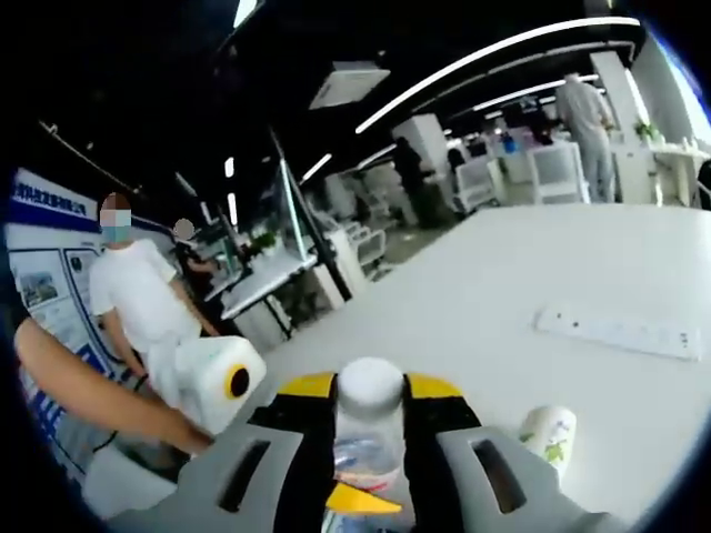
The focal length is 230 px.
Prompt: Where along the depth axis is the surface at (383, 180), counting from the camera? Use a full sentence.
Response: The surface at (383, 180) appears at a camera distance of 4.52 metres.

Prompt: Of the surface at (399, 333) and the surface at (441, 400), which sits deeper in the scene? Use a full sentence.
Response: Between the surface at (441, 400) and the surface at (399, 333), the one that lies farther from the camera is the surface at (399, 333).

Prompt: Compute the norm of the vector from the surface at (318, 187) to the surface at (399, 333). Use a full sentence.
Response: Measured point to point, the surface at (318, 187) and the surface at (399, 333) are 4.74 metres apart.

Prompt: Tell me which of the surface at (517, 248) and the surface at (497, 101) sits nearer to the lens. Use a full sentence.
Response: Checking the surface at (517, 248) against the surface at (497, 101), the one with less depth is the surface at (517, 248).

